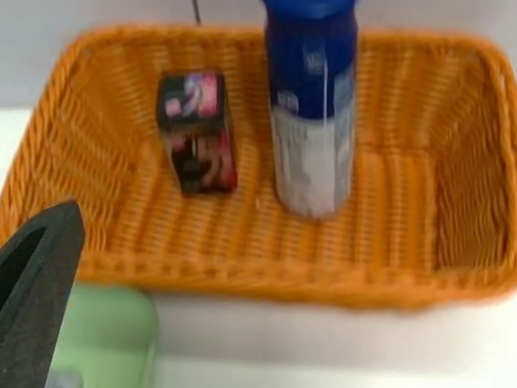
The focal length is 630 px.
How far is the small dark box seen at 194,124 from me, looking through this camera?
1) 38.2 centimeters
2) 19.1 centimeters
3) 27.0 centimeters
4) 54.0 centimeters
1) 38.2 centimeters
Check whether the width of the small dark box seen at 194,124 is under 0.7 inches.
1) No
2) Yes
1) No
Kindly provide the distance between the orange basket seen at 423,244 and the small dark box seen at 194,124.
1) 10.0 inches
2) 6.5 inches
2) 6.5 inches
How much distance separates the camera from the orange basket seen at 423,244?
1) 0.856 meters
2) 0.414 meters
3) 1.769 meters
2) 0.414 meters
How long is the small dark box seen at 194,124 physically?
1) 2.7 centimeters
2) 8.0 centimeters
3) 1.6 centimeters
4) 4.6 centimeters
2) 8.0 centimeters
